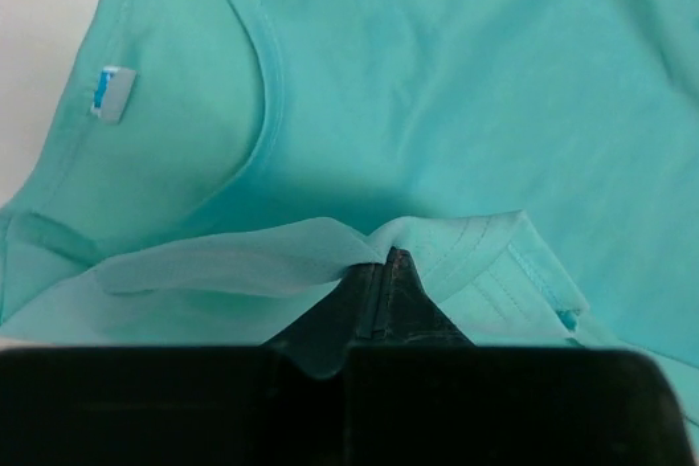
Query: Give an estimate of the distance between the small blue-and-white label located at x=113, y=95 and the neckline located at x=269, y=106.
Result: Close to 7.1 cm.
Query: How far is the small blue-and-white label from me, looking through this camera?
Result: 24.1 cm from the camera.
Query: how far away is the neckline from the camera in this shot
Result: Somewhere near 26.0 cm.
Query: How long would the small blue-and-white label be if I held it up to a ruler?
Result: It measures roughly 2.7 cm.
